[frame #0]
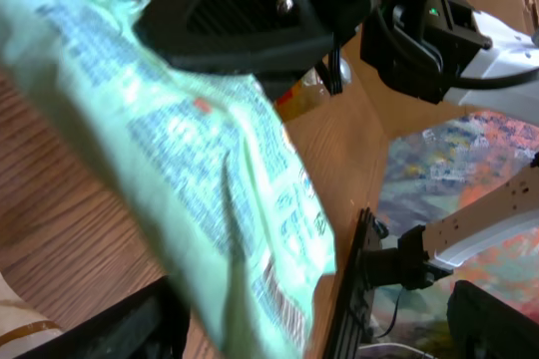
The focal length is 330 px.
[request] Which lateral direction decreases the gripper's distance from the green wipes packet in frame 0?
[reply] Left
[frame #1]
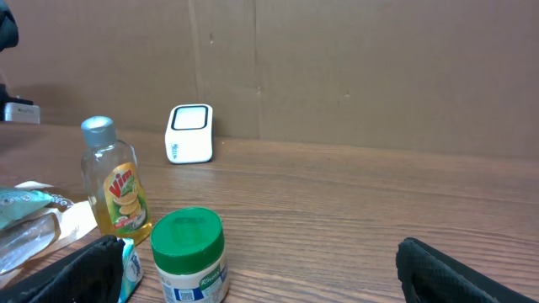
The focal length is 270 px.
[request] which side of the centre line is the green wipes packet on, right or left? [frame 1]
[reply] Left
